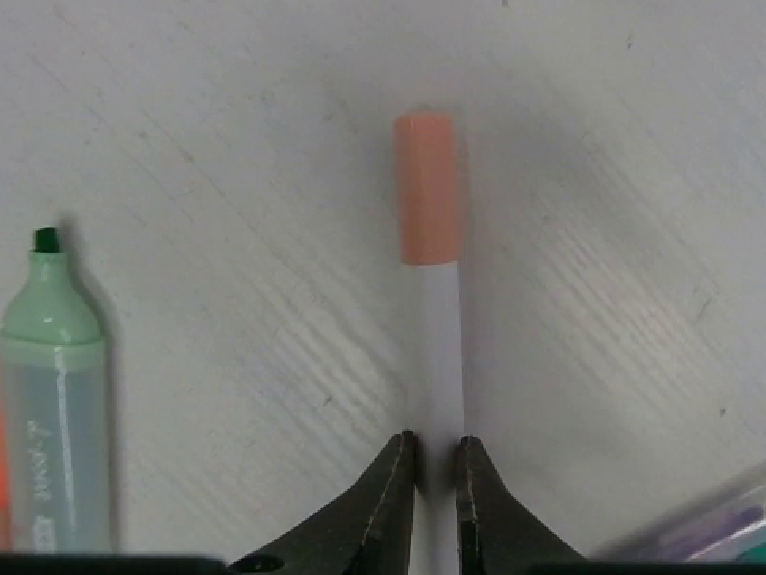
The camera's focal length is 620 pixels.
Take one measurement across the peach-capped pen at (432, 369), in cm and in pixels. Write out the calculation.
True size ≈ 1.2 cm
Edges: (411, 371), (461, 368)
Size in pixels = sqrt((461 - 411)^2 + (371 - 368)^2) = 50 px
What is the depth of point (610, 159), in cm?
13.7
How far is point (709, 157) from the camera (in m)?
0.14
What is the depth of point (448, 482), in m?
0.15
